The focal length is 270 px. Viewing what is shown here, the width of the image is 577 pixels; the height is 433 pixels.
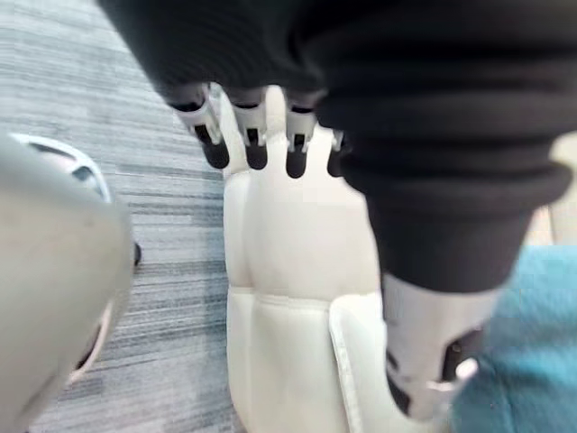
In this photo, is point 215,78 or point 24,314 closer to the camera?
point 215,78

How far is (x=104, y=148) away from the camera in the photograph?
20.70 inches

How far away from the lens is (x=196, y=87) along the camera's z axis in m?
0.09

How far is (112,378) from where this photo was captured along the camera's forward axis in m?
0.48

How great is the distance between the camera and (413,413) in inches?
3.31

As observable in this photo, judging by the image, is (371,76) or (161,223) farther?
(161,223)

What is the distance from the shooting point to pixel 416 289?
60 mm

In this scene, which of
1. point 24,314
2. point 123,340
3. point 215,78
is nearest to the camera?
point 215,78

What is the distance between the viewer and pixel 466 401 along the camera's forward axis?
4.56 inches

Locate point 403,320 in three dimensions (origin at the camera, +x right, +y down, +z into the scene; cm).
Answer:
(2.7, 2.4, 6.7)

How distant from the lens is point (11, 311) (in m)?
0.13

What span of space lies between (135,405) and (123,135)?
0.51 meters

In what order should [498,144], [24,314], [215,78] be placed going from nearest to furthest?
[498,144] → [215,78] → [24,314]

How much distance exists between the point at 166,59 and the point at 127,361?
586 mm

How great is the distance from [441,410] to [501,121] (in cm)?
8.5

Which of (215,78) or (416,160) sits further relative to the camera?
(215,78)

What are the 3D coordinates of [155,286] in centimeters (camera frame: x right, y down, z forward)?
(-27.3, 12.0, 53.3)

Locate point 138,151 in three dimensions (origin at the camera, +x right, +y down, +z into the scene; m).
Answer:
(-0.317, -0.149, 0.550)

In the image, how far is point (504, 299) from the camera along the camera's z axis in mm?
114

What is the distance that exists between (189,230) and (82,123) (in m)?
0.28

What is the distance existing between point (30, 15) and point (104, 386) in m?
0.71

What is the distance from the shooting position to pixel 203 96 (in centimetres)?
10.3

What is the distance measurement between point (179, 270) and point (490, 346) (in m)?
0.55
